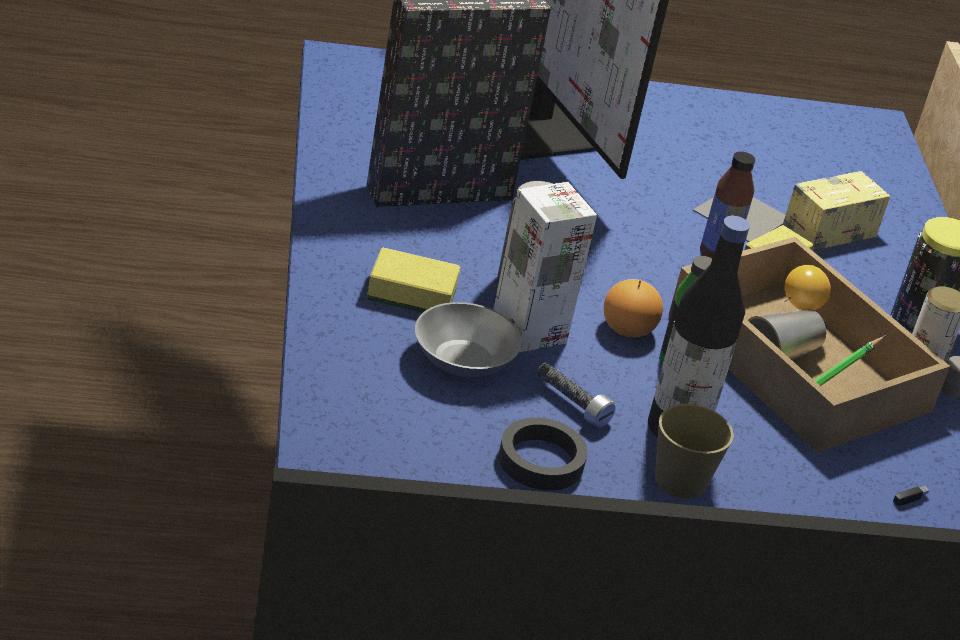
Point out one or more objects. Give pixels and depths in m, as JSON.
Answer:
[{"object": "pencil", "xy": [848, 361], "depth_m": 2.398}]

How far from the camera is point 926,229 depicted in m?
2.485

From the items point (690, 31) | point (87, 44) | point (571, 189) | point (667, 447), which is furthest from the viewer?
point (690, 31)

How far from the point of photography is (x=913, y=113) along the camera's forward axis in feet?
16.266

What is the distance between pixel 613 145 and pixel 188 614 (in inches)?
44.03

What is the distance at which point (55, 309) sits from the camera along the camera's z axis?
373.6cm

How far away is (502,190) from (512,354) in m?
0.386

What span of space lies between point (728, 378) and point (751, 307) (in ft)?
0.543

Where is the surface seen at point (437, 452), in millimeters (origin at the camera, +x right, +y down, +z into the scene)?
(-49, 154, 2209)

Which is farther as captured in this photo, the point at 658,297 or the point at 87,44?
the point at 87,44

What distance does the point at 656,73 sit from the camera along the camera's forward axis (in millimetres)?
4909

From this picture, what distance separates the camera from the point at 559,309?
7.783ft

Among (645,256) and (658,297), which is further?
(645,256)

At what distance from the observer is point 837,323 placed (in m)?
2.522

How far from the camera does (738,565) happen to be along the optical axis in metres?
1.978

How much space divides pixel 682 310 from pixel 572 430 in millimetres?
193

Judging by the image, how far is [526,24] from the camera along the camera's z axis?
8.173 feet

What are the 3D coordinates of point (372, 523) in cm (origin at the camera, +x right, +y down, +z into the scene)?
(-10.8, 20.5, 192.0)
